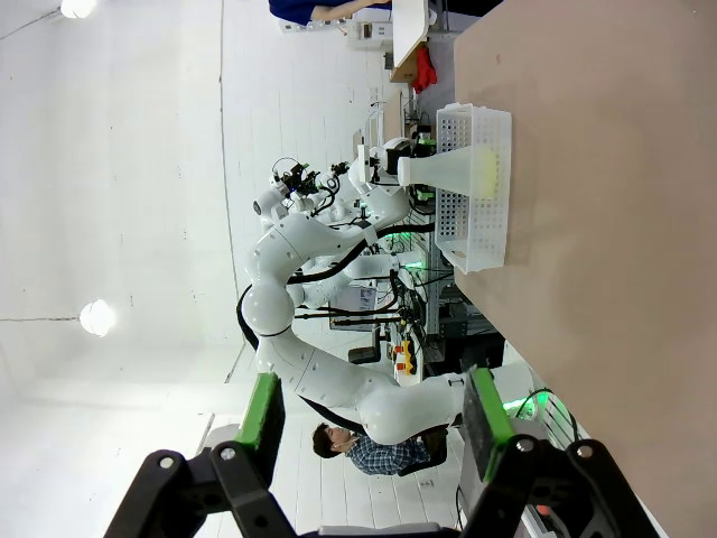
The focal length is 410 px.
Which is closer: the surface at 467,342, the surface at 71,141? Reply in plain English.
The surface at 467,342 is nearer.
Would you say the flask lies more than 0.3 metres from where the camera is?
yes
